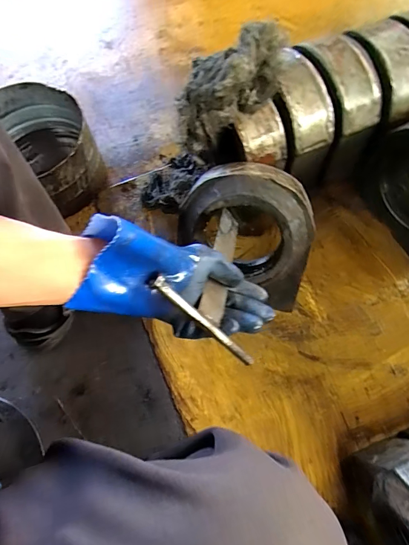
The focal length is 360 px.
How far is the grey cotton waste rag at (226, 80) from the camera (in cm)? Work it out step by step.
Edges: (181, 123), (285, 33)
Real size ≈ 23.1 cm
Size in pixels = sqrt((285 - 181)^2 + (123 - 33)^2) = 138 px
Depth = focal length * real size / size in pixels = 360 * 23.1 / 138 = 60.3 cm
